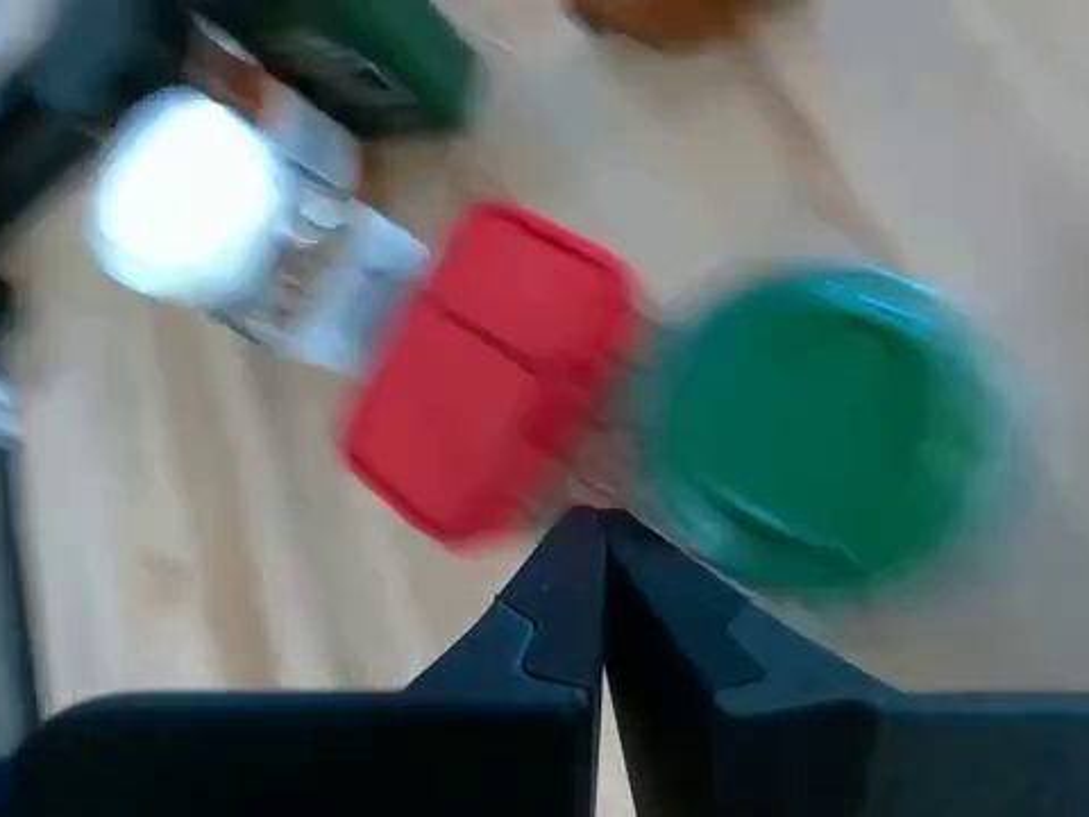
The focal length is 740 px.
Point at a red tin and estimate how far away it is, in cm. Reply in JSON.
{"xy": [484, 373], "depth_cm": 13.9}
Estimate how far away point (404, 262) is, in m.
0.185
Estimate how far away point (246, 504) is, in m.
0.276
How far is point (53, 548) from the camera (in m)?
0.323
